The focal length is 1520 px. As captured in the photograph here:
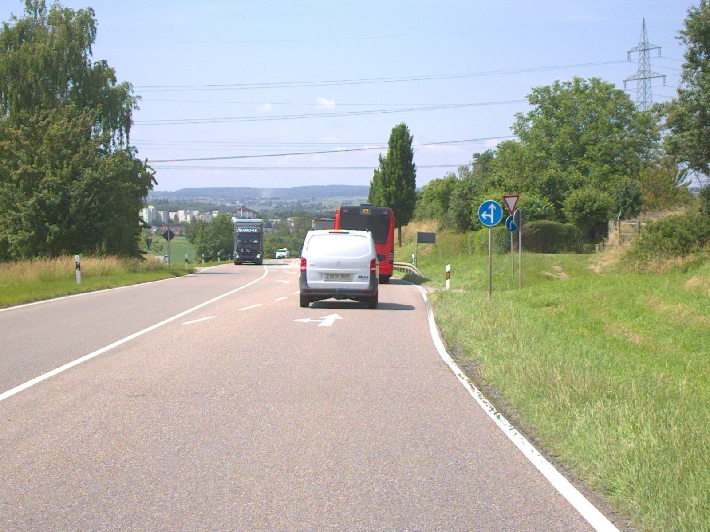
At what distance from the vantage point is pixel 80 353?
2059cm

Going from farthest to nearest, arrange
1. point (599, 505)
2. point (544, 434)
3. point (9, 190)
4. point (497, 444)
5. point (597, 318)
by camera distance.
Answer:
point (9, 190), point (597, 318), point (544, 434), point (497, 444), point (599, 505)

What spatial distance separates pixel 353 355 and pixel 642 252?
35.6 metres

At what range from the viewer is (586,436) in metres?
11.5

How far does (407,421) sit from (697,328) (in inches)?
471

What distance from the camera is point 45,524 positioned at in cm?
815

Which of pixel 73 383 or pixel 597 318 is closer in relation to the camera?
pixel 73 383

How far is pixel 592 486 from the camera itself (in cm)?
974

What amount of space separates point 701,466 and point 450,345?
14.4 meters

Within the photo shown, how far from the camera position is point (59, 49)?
7968cm

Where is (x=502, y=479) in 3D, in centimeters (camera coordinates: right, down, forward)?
(96, 139, 995)

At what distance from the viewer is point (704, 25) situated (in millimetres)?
52565

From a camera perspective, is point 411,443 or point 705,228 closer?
point 411,443

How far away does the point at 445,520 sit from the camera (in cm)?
839

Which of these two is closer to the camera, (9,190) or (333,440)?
(333,440)

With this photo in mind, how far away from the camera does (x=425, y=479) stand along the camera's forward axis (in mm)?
9829

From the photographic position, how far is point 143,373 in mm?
17578

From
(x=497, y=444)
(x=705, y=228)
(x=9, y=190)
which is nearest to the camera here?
(x=497, y=444)

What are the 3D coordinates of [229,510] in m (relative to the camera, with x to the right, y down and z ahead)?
(-0.71, 1.38, 8.65)

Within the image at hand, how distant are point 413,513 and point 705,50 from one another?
47.1 metres

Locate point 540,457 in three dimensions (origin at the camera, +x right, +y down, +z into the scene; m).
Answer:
(1.33, 1.37, 10.94)

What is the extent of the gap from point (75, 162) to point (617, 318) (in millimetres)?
47404

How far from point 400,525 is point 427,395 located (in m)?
7.19
